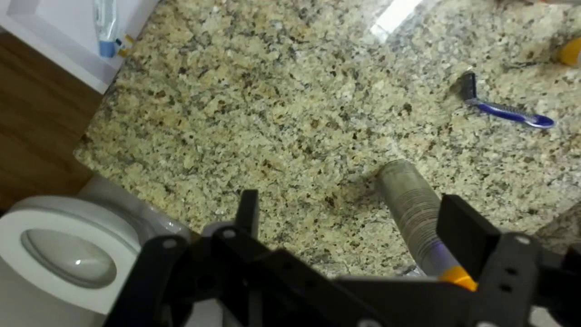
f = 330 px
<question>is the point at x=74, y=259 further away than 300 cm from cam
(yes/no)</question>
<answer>No.</answer>
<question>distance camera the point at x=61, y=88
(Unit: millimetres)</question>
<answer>1225 mm.</answer>
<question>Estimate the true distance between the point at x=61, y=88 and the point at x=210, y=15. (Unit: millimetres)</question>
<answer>1174 mm.</answer>
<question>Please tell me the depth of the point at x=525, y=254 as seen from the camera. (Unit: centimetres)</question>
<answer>10.5 cm.</answer>
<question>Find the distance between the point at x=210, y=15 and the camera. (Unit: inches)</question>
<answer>13.4 in.</answer>
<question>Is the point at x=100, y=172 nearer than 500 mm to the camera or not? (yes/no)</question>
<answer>Yes.</answer>
